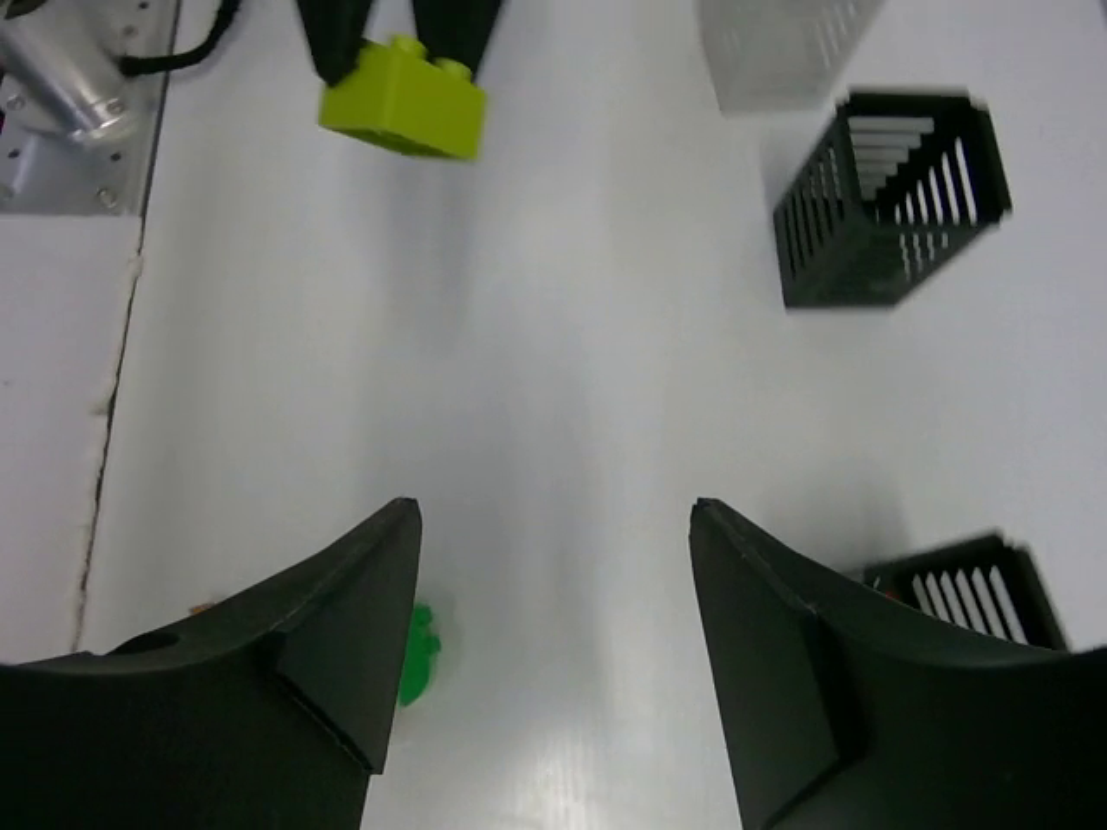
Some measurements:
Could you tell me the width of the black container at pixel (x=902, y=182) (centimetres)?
12.6cm.

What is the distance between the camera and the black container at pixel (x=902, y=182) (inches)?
16.6in.

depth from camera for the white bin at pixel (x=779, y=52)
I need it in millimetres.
422mm.

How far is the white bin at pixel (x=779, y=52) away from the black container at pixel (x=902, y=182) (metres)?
0.112m.

